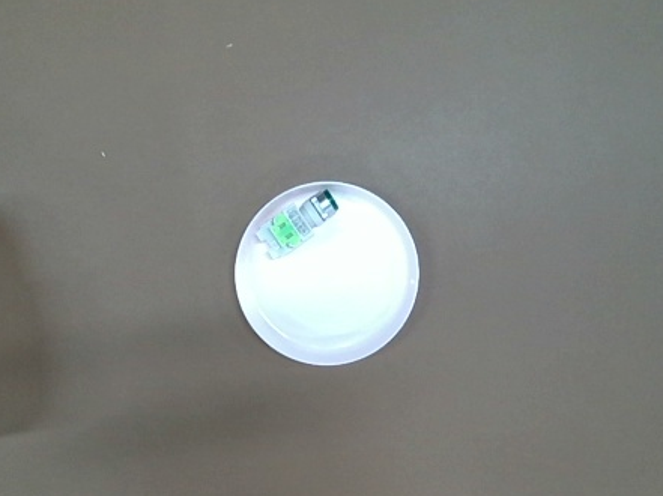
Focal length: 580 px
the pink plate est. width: 18.5 cm
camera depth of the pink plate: 60.5 cm
